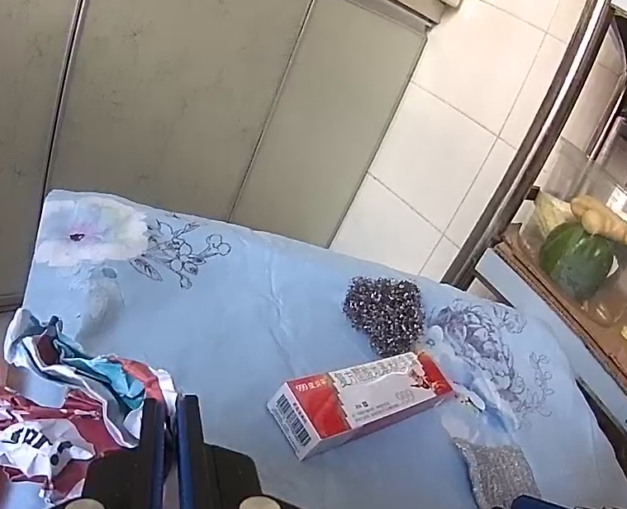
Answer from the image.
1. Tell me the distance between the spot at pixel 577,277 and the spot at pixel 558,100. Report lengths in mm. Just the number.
211
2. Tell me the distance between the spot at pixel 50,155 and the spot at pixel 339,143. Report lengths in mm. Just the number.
640
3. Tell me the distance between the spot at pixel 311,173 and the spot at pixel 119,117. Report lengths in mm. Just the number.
495
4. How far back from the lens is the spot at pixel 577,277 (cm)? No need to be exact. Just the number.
58
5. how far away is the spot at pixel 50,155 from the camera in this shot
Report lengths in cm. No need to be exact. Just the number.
67
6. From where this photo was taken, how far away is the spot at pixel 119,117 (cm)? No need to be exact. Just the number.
71
